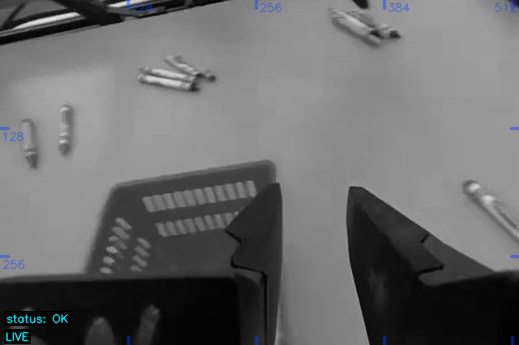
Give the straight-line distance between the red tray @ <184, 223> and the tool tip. 17.5 cm
